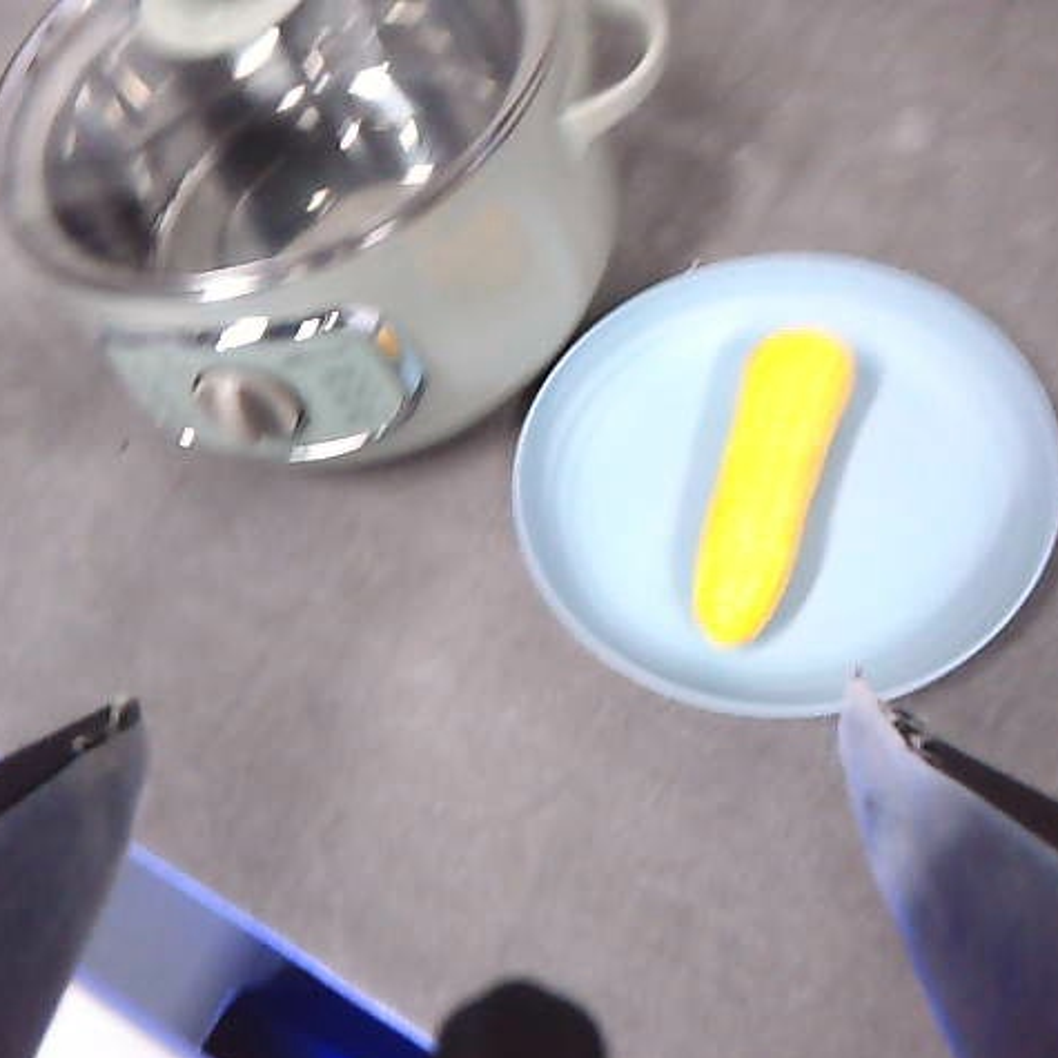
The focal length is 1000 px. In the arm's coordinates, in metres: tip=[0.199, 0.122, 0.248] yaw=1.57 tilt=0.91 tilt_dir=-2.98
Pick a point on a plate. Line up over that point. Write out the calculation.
Plate: at (954, 399)
Where the gripper would land: (644, 964)
Offset right in the image ≈ 0.136 m
Offset up in the image ≈ 0.202 m
Image right, in the arm's axes = (cos(yaw), sin(yaw)) = (cos(1.57), sin(1.57)) = (0.001, 1.000)
Image up, in the arm's axes = (-sin(yaw), cos(yaw)) = (-1.000, 0.001)
Move = offset right · image right + offset up · image up = 0.136 · (0.001, 1.000) + 0.202 · (-1.000, 0.001) = (-0.202, 0.136) m
New position = tip + move = (0.199, 0.122) + (-0.202, 0.136) = (-0.003, 0.258) m
Length of the move = √((-0.202)² + 0.136²) = 0.244 m
Lined up before the move (within 0.02 m)? 0.244 ≥ 0.02, so no
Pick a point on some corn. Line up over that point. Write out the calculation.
Corn: at (769, 511)
Where the gripper would land: (644, 964)
Offset right in the image ≈ 0.057 m
Offset up in the image ≈ 0.145 m
Image right, in the arm's axes = (cos(yaw), sin(yaw)) = (cos(1.57), sin(1.57)) = (0.001, 1.000)
Image up, in the arm's axes = (-sin(yaw), cos(yaw)) = (-1.000, 0.001)
Move = offset right · image right + offset up · image up = 0.057 · (0.001, 1.000) + 0.145 · (-1.000, 0.001) = (-0.145, 0.057) m
New position = tip + move = (0.199, 0.122) + (-0.145, 0.057) = (0.054, 0.179) m
Length of the move = √((-0.145)² + 0.057²) = 0.156 m
Lined up before the move (within 0.02 m)? 0.156 ≥ 0.02, so no
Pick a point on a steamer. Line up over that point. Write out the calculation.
Steamer: at (330, 201)
Where the gripper would land: (644, 964)
Offset right in the image ≈ -0.129 m
Offset up in the image ≈ 0.344 m
Image right, in the arm's axes = (cos(yaw), sin(yaw)) = (cos(1.57), sin(1.57)) = (0.001, 1.000)
Image up, in the arm's axes = (-sin(yaw), cos(yaw)) = (-1.000, 0.001)
Move = offset right · image right + offset up · image up = -0.129 · (0.001, 1.000) + 0.344 · (-1.000, 0.001) = (-0.344, -0.129) m
New position = tip + move = (0.199, 0.122) + (-0.344, -0.129) = (-0.145, -0.007) m
Length of the move = √((-0.344)² + (-0.129)²) = 0.367 m
Lined up before the move (within 0.02 m)? 0.367 ≥ 0.02, so no
